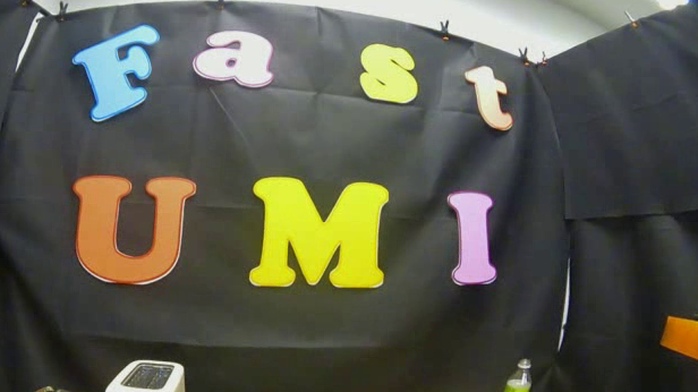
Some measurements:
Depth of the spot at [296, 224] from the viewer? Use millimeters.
~816 mm.
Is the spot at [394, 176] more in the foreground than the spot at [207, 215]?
No.
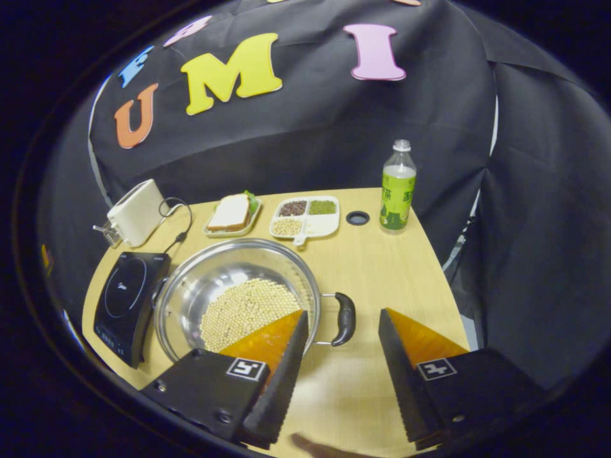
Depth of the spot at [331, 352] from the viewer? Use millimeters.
~232 mm.
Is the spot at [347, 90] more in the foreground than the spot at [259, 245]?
No.
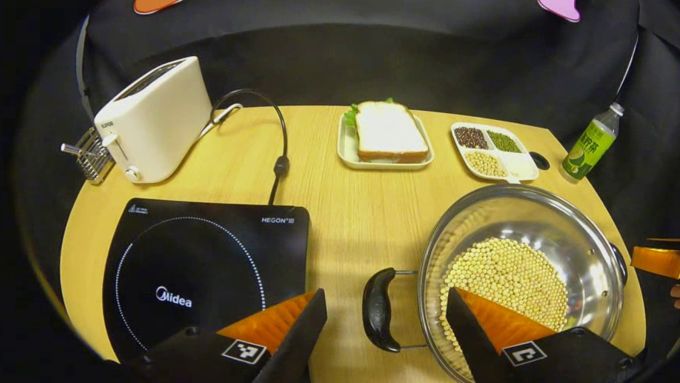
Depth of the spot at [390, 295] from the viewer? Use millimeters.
~219 mm.
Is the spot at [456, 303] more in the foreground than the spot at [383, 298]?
Yes.
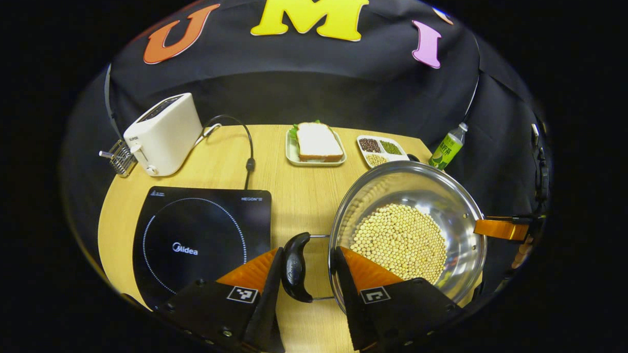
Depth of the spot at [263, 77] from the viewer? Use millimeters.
~385 mm.
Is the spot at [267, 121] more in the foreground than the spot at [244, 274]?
No.
